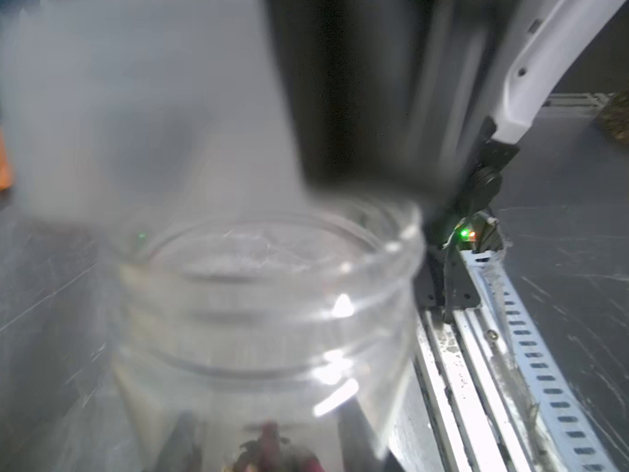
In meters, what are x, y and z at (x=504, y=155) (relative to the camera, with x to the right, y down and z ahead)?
(0.158, -0.063, 0.280)

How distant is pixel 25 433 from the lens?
21.7cm

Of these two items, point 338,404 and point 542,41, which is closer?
point 338,404

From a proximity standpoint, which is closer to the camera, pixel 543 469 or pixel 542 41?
pixel 542 41

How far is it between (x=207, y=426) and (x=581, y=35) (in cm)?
36.3

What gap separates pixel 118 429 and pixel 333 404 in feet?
0.61

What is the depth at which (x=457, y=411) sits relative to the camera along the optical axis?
28.6 cm

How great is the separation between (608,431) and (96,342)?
1.577 ft

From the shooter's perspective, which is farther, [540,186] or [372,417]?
[540,186]

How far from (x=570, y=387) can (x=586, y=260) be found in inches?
7.18

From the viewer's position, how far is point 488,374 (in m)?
0.31

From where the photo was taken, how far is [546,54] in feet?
0.81

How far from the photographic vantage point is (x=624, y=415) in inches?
12.14

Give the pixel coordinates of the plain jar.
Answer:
(263, 330)

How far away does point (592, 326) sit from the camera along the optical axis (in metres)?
0.36

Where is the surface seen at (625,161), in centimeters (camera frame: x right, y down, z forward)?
(51.8, -11.5, 58.4)

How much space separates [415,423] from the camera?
0.28 meters

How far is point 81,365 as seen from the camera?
256mm
